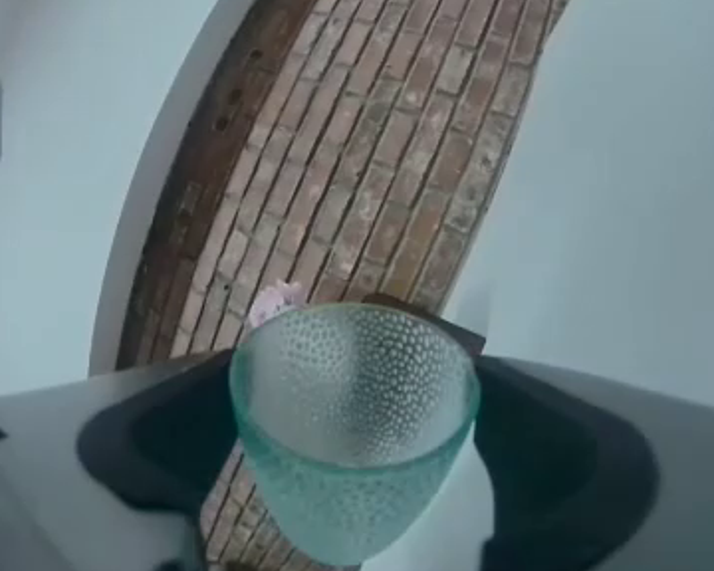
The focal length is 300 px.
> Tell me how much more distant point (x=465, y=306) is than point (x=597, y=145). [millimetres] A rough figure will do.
about 252 mm
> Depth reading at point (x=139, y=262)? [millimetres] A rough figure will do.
about 718 mm
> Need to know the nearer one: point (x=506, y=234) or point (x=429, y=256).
point (x=506, y=234)
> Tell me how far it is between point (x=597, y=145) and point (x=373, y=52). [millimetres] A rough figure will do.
about 526 mm
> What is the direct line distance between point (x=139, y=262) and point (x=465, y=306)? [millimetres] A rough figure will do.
about 802 mm
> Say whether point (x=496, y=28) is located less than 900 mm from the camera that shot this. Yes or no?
yes
